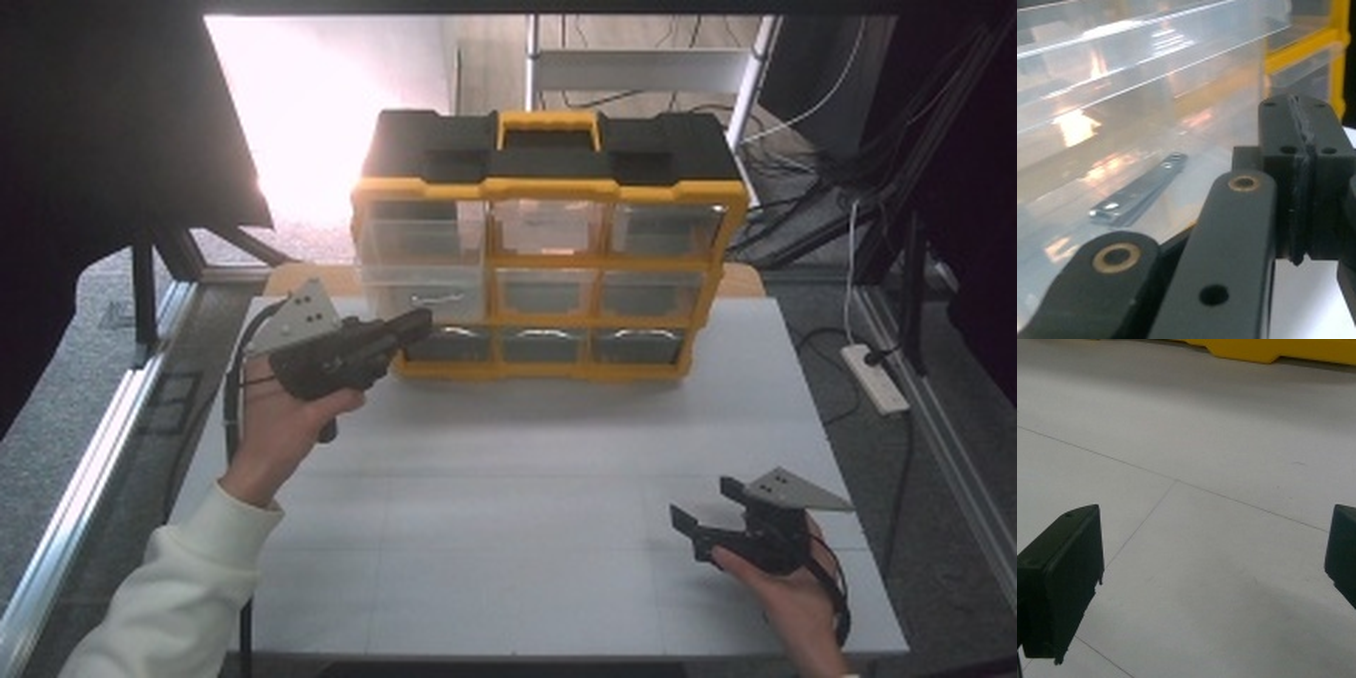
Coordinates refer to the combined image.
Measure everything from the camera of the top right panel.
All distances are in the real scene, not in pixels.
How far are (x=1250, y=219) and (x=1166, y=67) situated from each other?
5.4 centimetres

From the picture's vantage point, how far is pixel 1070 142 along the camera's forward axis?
0.212 meters

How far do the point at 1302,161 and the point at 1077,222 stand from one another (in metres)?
0.172

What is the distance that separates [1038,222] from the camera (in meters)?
0.213

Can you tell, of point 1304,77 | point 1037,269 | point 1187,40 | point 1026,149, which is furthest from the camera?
point 1304,77

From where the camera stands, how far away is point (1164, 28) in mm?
101

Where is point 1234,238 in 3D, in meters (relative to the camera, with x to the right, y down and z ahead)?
(0.008, 0.012, 0.064)

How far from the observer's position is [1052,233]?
0.728ft

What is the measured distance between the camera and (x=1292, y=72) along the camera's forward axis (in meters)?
0.323

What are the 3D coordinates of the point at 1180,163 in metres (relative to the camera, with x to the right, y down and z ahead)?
(-0.003, -0.004, 0.272)

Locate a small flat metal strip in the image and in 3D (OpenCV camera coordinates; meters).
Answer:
[1138,198], at (-0.029, 0.018, 0.257)

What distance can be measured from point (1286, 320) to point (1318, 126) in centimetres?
29.1

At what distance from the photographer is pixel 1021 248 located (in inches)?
8.30

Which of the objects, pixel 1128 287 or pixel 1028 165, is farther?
pixel 1028 165

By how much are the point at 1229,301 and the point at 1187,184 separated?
0.231 m

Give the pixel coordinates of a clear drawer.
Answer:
(1078, 116)

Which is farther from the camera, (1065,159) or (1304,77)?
(1304,77)

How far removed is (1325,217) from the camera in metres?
0.088

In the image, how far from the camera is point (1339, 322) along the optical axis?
32.7cm
